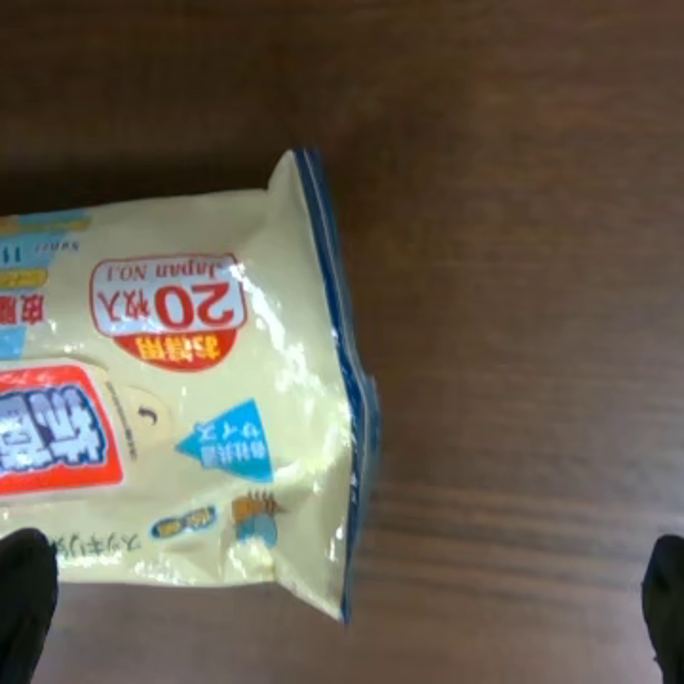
How far does the arm still need to advance before the fingertips are even with the packet in centimetres? No need to be exact. Digits only. Answer: 7
Compute the lateral displacement of the packet from the center of the fingertips. Measure in centimetres. No need to be exact. Digits only. Positive means right. Answer: -7
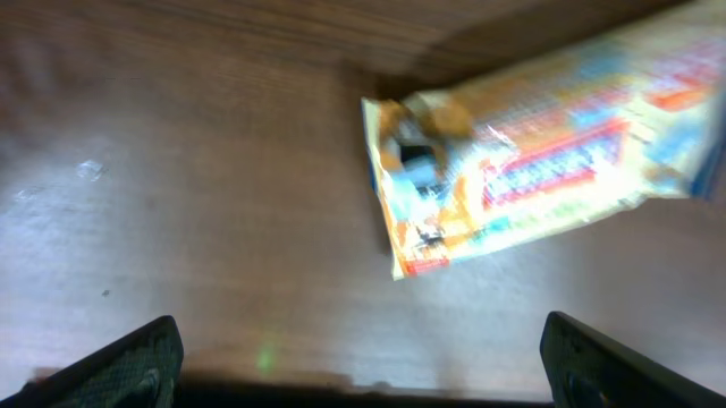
How far does the arm still need to advance before the fingertips are even with the packet in centimetres? No need to be exact. Digits only. Answer: 12
Compute the lateral displacement of the packet from the center of the fingertips. Measure in centimetres. No need to be exact. Digits only. Count right as positive. Answer: 8
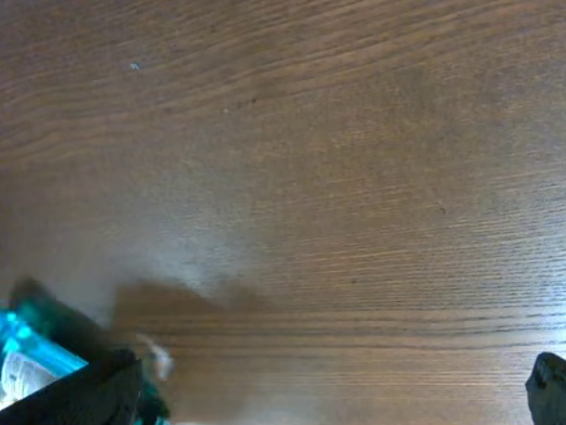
How far does the arm still need to advance before the fingertips are even with the white label in centimetres? No need to be exact. Digits only. Answer: 16
Compute the lateral displacement of the white label from the center of the fingertips. Measure in centimetres. No need to be exact. Digits only. Use signs: + is right. Answer: -24
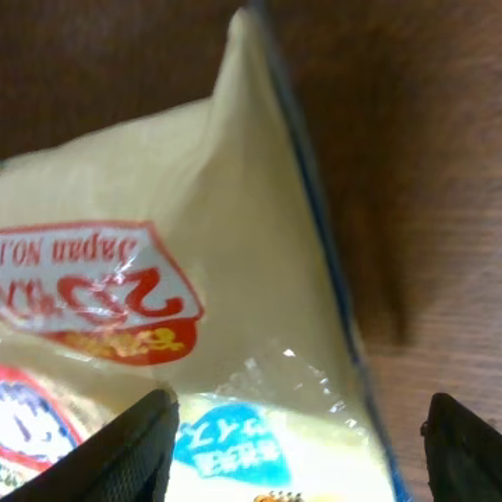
Compute the lateral displacement of the packet from the center of the fingertips. Measure in centimetres. No need to be exact. Digits only. Count right as positive. Answer: -4
